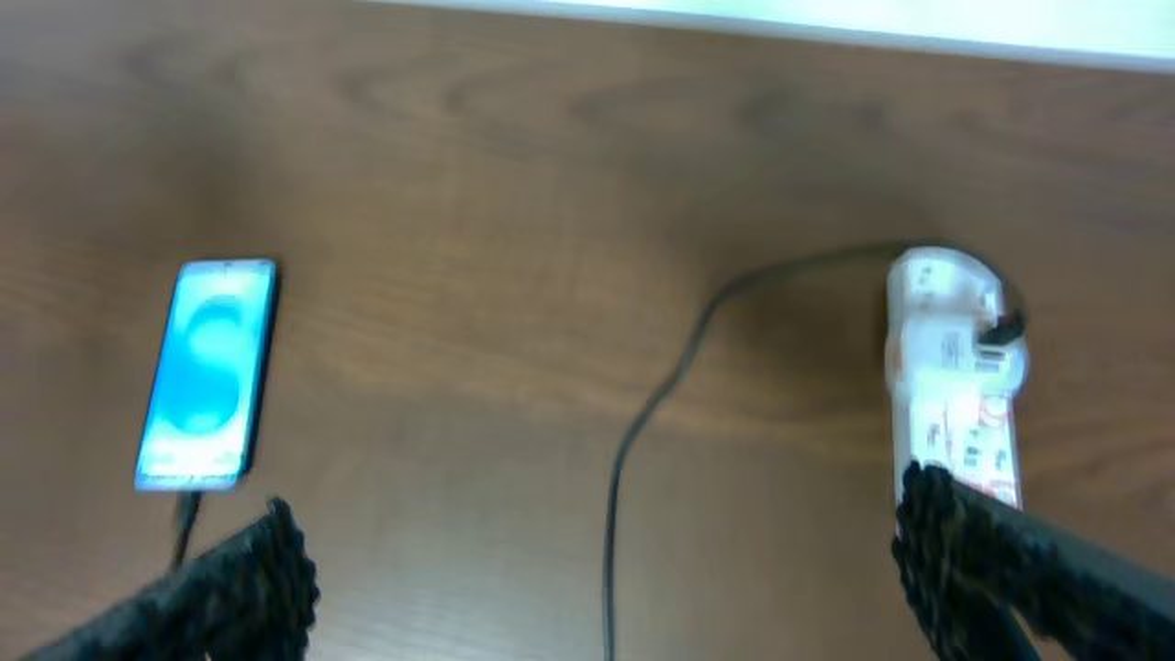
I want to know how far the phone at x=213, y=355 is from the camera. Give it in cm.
41.1

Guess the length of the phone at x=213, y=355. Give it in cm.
16.1

